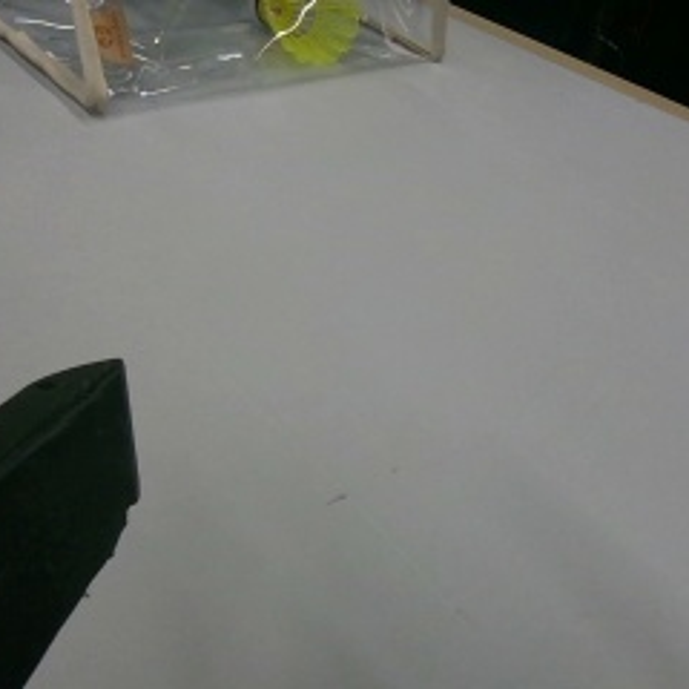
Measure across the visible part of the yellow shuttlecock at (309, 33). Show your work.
Physical size: about 5.4 cm
Opposite edges: (274, 33), (357, 33)
Size in pixels = 357 - 274 = 83 px
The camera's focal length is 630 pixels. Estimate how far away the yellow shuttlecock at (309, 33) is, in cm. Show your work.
Depth = focal length * physical size / size in pixels = 630 * 5.4 / 83 = 41.0 cm
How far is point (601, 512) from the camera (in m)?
0.177
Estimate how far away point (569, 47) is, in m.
1.738
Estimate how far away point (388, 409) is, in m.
0.194
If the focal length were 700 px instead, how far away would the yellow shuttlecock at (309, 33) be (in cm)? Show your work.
Depth = focal length * physical size / size in pixels = 700 * 5.4 / 83 = 45.5 cm
